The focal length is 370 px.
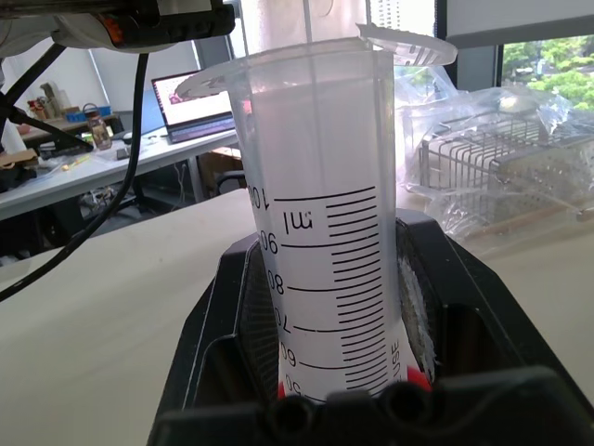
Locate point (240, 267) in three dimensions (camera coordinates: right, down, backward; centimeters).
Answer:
(-1.1, 1.0, -7.9)

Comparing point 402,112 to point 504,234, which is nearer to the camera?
point 504,234

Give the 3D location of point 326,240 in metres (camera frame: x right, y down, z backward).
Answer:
(0.007, 0.004, -0.074)

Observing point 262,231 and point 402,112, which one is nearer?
point 262,231

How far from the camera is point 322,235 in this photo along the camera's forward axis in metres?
0.074

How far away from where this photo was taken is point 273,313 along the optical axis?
8.8 centimetres

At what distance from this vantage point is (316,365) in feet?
0.282

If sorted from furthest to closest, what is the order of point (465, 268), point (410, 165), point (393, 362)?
point (410, 165) → point (393, 362) → point (465, 268)

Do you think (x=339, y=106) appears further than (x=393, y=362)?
No

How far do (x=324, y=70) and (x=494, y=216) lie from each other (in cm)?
28.1

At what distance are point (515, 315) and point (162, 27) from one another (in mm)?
134

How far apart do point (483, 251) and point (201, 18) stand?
28.4 cm

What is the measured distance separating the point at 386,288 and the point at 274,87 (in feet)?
0.161

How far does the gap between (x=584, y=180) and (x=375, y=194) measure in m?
0.306

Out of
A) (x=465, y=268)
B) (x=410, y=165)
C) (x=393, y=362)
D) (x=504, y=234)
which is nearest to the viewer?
(x=465, y=268)

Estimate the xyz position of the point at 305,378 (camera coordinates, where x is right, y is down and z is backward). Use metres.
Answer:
(0.003, 0.038, -0.089)

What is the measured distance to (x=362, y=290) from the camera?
79 millimetres

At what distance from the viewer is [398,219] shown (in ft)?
0.273

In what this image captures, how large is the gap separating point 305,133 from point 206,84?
0.085ft

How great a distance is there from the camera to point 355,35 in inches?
2.69

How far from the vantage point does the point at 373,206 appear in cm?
7.5

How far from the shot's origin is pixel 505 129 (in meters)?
0.341

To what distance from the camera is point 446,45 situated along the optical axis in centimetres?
7.9
